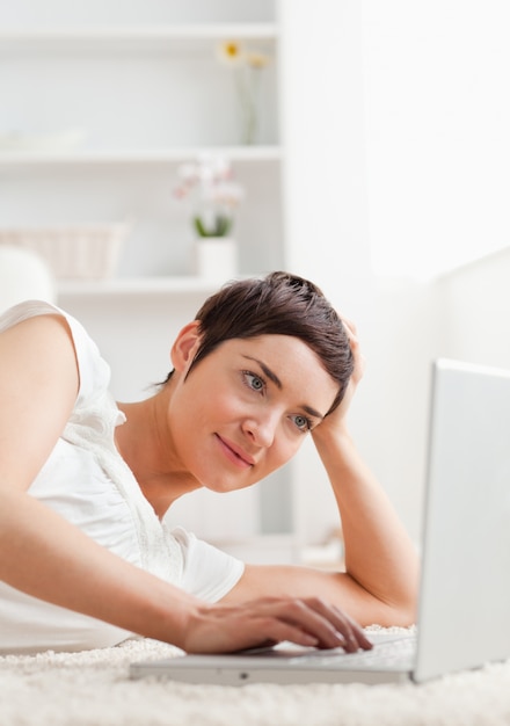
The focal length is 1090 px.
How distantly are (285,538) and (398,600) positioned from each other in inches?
91.2

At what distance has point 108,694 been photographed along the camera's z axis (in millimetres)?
801

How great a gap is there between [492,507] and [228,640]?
0.80ft

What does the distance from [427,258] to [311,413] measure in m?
2.79

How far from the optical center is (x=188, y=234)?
13.8ft

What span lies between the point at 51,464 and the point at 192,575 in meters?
0.29

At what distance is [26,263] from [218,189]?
1.31 meters

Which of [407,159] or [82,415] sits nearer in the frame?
[82,415]

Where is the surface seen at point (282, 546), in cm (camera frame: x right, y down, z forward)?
(10, 64, 381)

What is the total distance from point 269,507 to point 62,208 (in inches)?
54.4

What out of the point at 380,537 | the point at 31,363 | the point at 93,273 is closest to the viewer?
the point at 31,363

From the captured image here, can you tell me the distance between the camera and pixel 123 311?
4137mm

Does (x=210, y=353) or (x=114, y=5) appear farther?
(x=114, y=5)

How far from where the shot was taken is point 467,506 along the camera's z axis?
824mm

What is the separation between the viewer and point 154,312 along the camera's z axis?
13.6ft

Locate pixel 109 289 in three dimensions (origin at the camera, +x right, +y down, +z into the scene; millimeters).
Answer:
(-517, -262, 3873)

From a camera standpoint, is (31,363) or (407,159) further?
(407,159)

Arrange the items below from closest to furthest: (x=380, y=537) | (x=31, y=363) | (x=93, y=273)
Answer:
(x=31, y=363) < (x=380, y=537) < (x=93, y=273)

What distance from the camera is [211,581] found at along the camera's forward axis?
1470 mm

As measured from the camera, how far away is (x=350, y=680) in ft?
2.73

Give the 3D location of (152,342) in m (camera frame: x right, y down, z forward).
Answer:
(-0.39, -0.08, 4.14)

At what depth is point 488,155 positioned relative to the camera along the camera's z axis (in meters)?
3.24

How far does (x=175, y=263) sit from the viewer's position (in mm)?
4188
